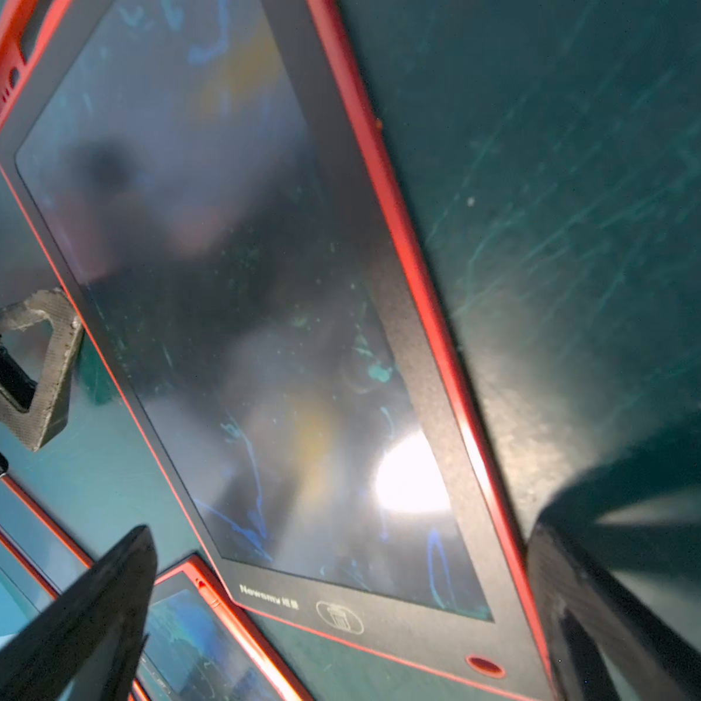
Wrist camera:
distance left right from fingers to the tablet at <178, 125> (cm)?
Answer:
Something like 4.5 cm left.
Determine the vertical component, in the gripper camera image, of the tablet at <178, 125>'s offset from the gripper's pointing line. Measure in cm.
Answer:
Shift 8.7 cm up to line up.
Would the gripper still be short of the tablet at <178, 125> after advancing 7.5 cm in the direction it points? Answer yes or no.
Answer:
No
